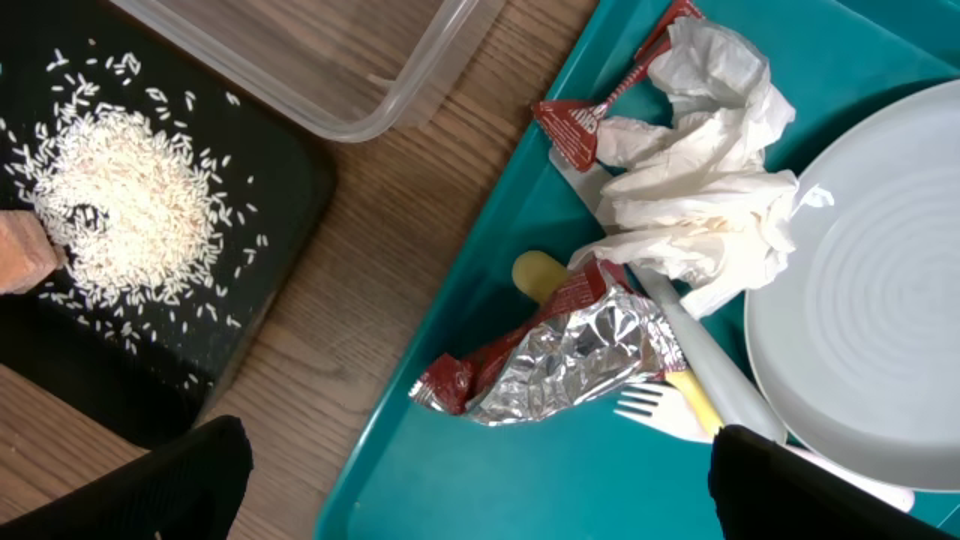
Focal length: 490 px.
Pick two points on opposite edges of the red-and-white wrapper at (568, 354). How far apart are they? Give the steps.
Physical span ≈ 9.5 cm
Opposite edges: (469, 418), (651, 302)
Span in the image = √((651 - 469)² + (418 - 302)²) = 216 px
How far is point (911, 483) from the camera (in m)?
0.229
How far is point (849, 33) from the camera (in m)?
0.209
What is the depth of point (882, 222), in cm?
22.1
